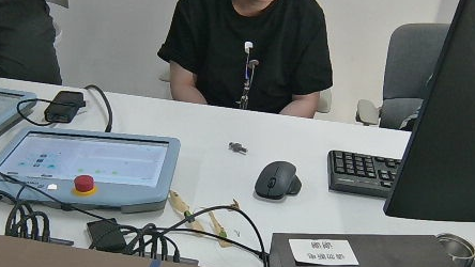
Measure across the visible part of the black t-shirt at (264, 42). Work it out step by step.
True size ≈ 48.9 cm
Edges: (169, 31), (328, 51)
Size in pixels = √((328 - 169)² + (51 - 31)²) = 160 px
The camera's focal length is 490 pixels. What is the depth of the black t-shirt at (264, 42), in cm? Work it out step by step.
Distance from the camera = focal length · true size / size in pixels = 490 · 48.9 / 160 = 149.8 cm
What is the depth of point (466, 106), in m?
0.500
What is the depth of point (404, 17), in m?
2.187
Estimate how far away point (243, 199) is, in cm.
83.8
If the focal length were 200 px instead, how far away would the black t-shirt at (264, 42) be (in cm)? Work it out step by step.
Distance from the camera = focal length · true size / size in pixels = 200 · 48.9 / 160 = 61.1 cm
